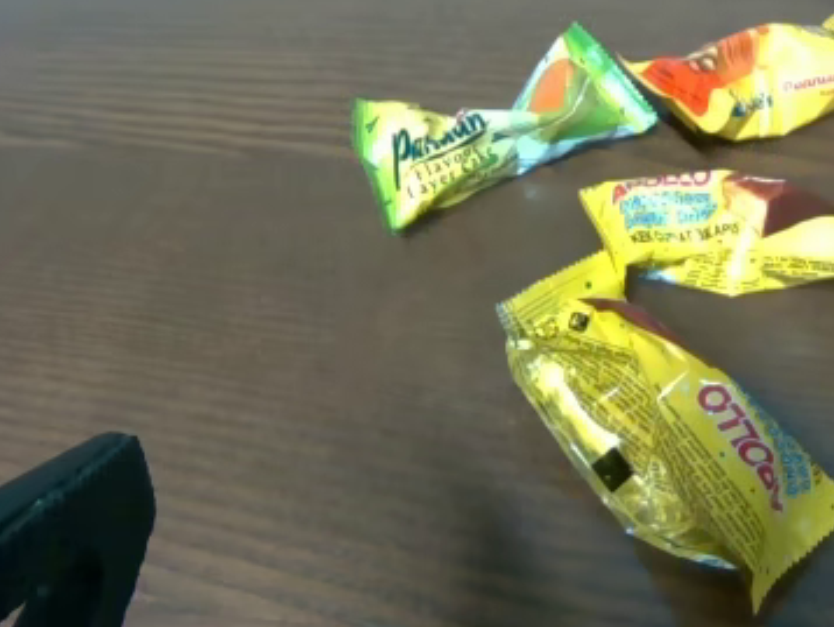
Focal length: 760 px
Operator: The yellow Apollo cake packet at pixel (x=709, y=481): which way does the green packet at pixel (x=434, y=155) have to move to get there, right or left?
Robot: right
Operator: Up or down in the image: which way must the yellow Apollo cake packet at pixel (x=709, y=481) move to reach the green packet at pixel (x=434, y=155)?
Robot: up
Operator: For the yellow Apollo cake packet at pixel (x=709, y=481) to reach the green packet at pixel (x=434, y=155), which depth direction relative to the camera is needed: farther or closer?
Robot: farther
